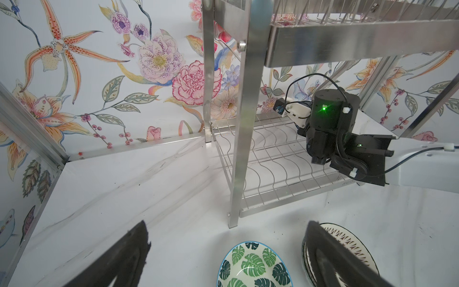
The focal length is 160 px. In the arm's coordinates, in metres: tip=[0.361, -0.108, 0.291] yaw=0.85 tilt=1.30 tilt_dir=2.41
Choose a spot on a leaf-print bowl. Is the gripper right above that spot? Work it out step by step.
Leaf-print bowl: at (252, 266)
Where the gripper would land: below the image
Offset right in the image ≈ 0.059 m
Offset up in the image ≈ 0.039 m
Image right, in the arm's axes = (cos(yaw), sin(yaw)) = (cos(0.85), sin(0.85)) = (0.660, 0.751)
Image up, in the arm's axes = (-sin(yaw), cos(yaw)) = (-0.751, 0.660)
Move = offset right × image right + offset up × image up = 0.059 × (0.660, 0.751) + 0.039 × (-0.751, 0.660) = (0.010, 0.070) m
Goal = tip + move = (0.361, -0.108) + (0.010, 0.070) = (0.371, -0.038) m
Length of the move = √(0.010² + 0.070²) = 0.071 m
Lined up (within 0.02 m)? 0.071 ≥ 0.02, so no
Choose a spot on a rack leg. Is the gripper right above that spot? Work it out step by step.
Rack leg: at (259, 29)
Where the gripper would land: below the image
Offset right in the image ≈ 0.024 m
Offset up in the image ≈ 0.110 m
Image right, in the arm's axes = (cos(yaw), sin(yaw)) = (cos(0.85), sin(0.85)) = (0.660, 0.751)
Image up, in the arm's axes = (-sin(yaw), cos(yaw)) = (-0.751, 0.660)
Move = offset right × image right + offset up × image up = 0.024 × (0.660, 0.751) + 0.110 × (-0.751, 0.660) = (-0.067, 0.091) m
Goal = tip + move = (0.361, -0.108) + (-0.067, 0.091) = (0.294, -0.017) m
Length of the move = √((-0.067)² + 0.091²) = 0.113 m
Lined up (within 0.02 m)? 0.113 ≥ 0.02, so no
